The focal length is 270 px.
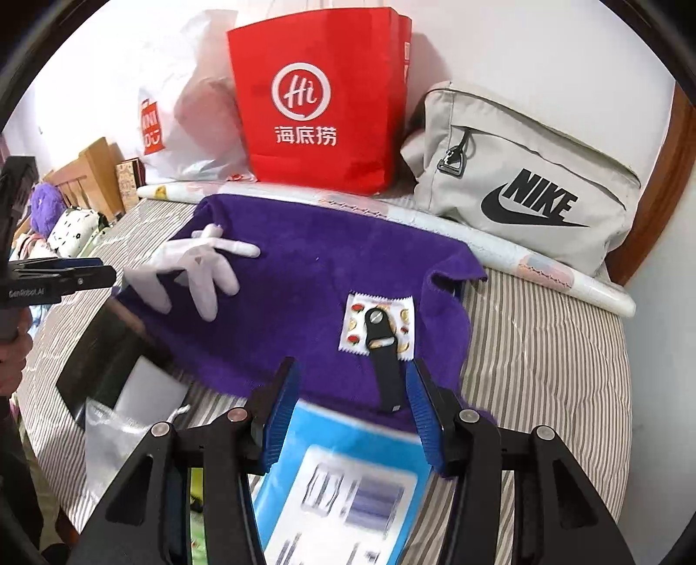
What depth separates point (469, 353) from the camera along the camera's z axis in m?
0.230

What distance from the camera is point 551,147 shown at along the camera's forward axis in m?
0.210

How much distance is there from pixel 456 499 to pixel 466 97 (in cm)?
35.0

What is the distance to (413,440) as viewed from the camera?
0.435ft

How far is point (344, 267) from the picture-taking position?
0.911ft

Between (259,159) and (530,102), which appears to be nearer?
(530,102)

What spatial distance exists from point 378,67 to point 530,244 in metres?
0.271

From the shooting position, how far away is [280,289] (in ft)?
0.862

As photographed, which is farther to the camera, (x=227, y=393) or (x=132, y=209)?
(x=132, y=209)

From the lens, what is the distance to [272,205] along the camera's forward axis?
1.007ft

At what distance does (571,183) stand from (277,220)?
0.360 meters

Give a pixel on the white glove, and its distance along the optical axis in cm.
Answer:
(195, 270), 21.3 cm

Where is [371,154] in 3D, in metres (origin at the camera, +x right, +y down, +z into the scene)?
(0.023, -0.183, 0.314)

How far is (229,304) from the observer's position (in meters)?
0.248

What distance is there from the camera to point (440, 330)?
0.705ft

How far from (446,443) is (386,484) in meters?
0.075

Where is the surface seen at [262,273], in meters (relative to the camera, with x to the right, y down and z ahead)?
(-0.098, -0.024, 0.276)

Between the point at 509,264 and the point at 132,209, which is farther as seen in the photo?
the point at 132,209
